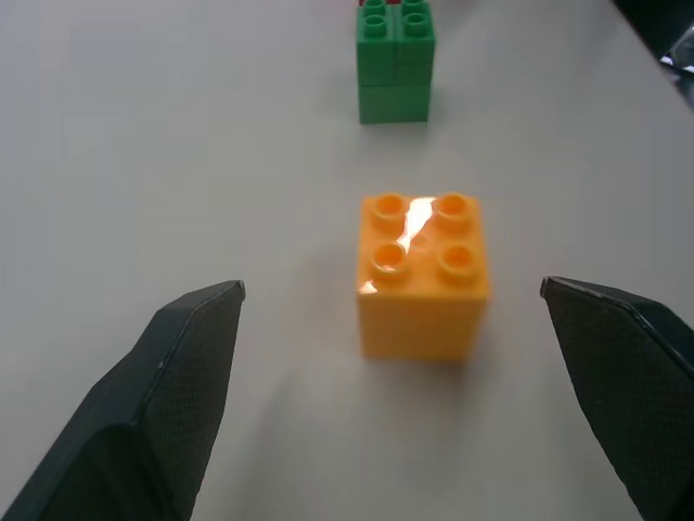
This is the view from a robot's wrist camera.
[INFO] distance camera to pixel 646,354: 6.7 cm
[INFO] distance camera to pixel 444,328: 10.5 cm
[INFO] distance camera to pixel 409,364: 12.0 cm
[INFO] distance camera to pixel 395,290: 9.6 cm
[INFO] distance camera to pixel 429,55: 16.2 cm
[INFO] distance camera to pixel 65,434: 5.6 cm
